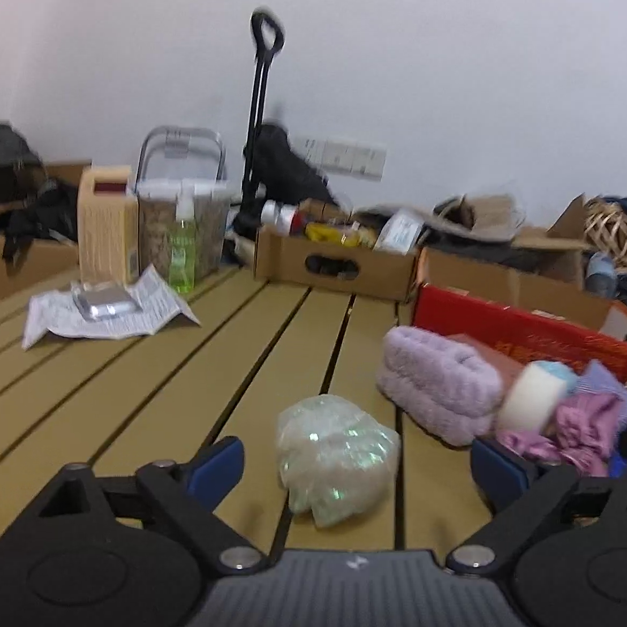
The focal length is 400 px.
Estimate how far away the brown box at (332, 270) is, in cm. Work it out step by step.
Physical span ≈ 6.1 cm
Endpoints: (330, 289), (337, 245)
Span in pixels = √((337 - 330)² + (289 - 245)²) = 45 px
Depth = focal length × physical span / span in pixels = 400 × 6.1 / 45 = 54.2 cm
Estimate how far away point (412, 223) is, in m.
0.539
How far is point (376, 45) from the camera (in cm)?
87.9
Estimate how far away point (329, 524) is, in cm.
18.9
